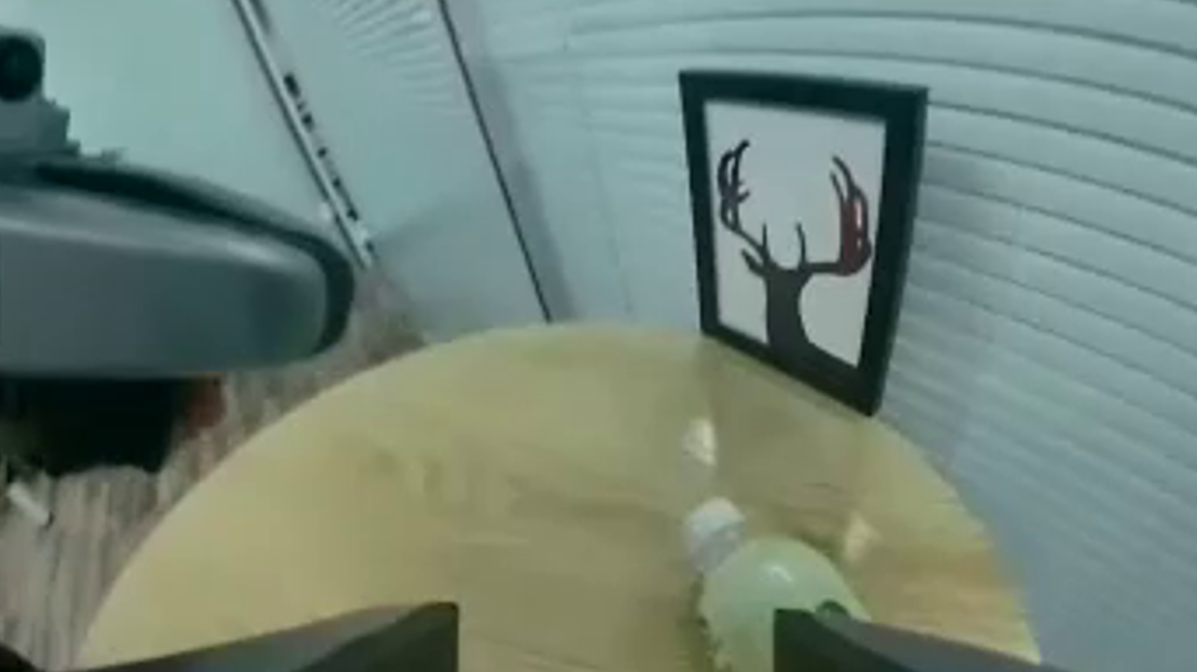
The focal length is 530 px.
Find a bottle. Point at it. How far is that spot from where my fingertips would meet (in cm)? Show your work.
Where the fingertips would meet: at (584, 612), depth ≈ 10.7 cm
Bottle: at (768, 589), depth ≈ 20.3 cm
Forward = object depth - fingertip depth = 20.3 - 10.7 = 9.6 cm
Right of the fingertips ≈ 6.9 cm
Down from the fingertips ≈ 4.0 cm
Straight-line distance = √(forward² + right² + down²) = √(9.6² + 6.9² + 4.0²) = 12.5 cm
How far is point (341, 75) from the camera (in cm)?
86.6
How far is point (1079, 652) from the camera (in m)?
0.325
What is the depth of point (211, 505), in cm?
36.0
